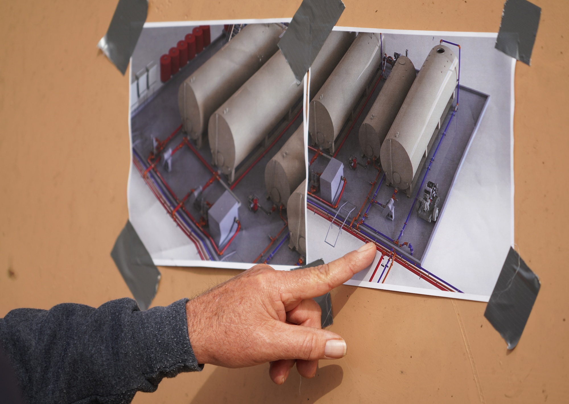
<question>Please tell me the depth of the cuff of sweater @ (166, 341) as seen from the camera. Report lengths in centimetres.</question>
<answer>60.4</answer>
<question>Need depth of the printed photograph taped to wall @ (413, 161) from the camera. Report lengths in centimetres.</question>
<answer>61.8</answer>
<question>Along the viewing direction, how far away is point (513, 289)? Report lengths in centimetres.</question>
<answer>59.3</answer>
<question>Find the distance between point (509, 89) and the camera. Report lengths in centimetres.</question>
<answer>61.4</answer>
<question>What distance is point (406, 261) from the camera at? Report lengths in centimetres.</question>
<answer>62.2</answer>
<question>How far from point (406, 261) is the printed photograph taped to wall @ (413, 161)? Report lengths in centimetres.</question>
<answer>10.7</answer>
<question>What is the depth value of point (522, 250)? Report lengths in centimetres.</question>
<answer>59.4</answer>
